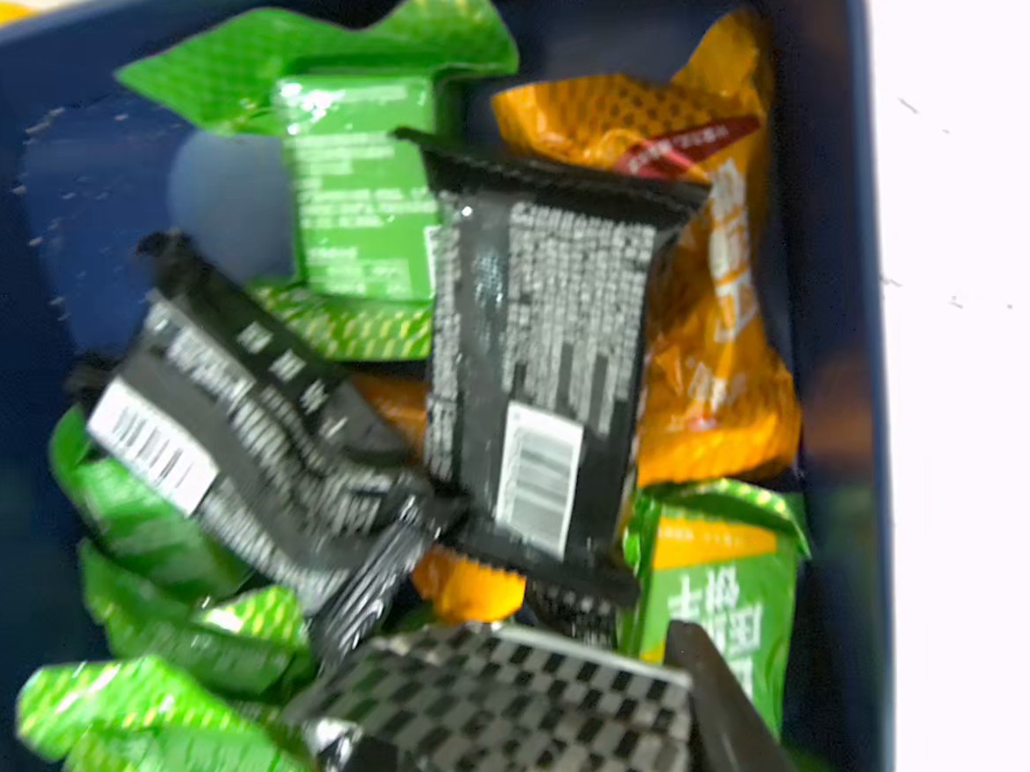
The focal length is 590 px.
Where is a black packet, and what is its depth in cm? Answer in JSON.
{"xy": [553, 237], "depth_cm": 9.4}
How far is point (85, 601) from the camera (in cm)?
15.4
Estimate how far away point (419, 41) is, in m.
0.100
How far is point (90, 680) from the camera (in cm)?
12.8
